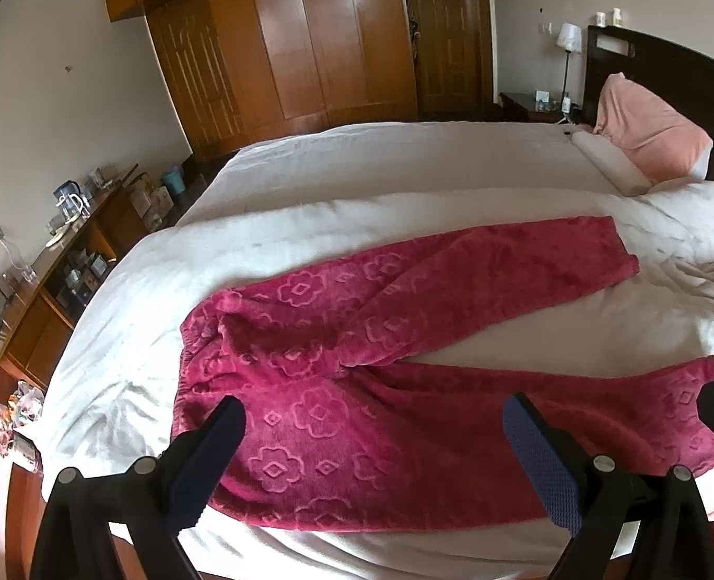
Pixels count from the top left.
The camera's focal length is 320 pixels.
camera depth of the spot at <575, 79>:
1287 millimeters
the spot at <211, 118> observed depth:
3005 millimeters
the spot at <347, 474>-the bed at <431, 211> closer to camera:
the spot at <347, 474>
